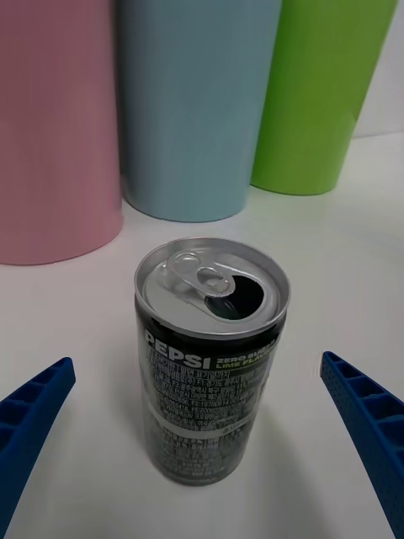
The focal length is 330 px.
Question: How far should the jaws open to grab the can? Give it in inches.
Answer: 1.9 inches

Question: In this picture, how far from the camera is the can? Give it in inches.
Answer: 4.0 inches

